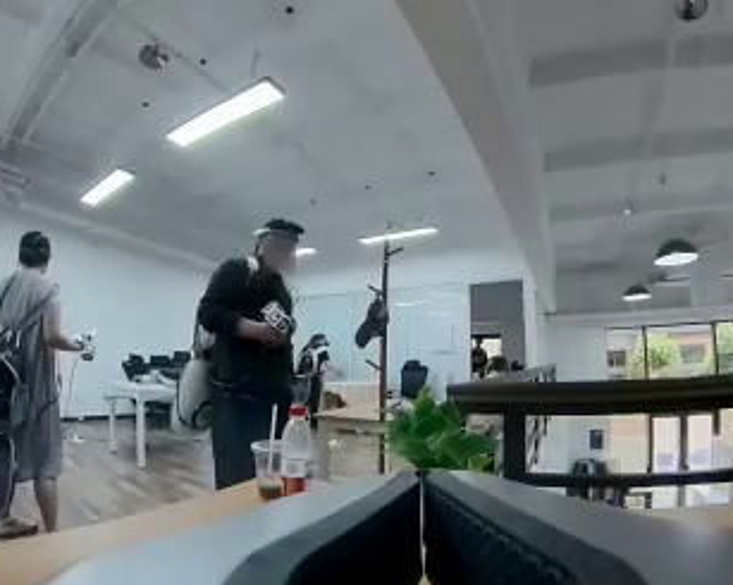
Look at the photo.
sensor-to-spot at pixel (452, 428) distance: 0.59m
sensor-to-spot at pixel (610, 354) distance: 5.84m
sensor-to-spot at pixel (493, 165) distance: 1.80m
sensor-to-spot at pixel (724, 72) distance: 2.05m
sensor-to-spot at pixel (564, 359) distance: 6.25m
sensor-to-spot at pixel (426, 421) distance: 0.61m
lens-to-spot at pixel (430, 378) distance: 5.59m
